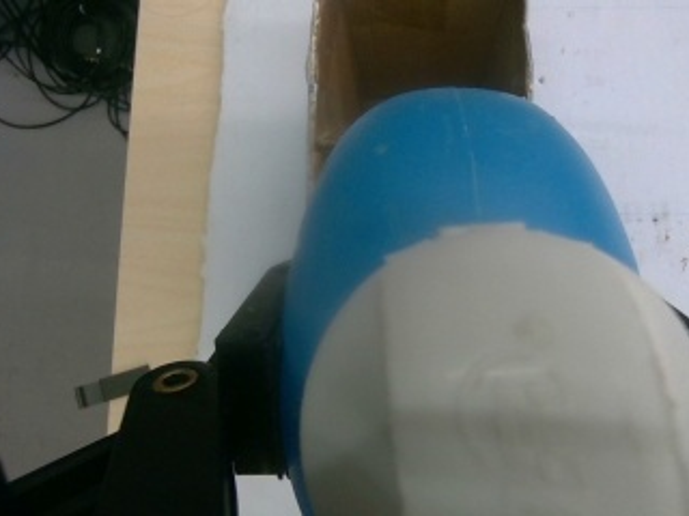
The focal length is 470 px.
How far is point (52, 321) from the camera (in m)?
1.061
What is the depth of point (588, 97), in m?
0.391
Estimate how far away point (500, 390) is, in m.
0.059
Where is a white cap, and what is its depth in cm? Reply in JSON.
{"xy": [509, 396], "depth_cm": 5.9}
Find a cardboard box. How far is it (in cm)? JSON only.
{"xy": [395, 48], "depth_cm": 31.2}
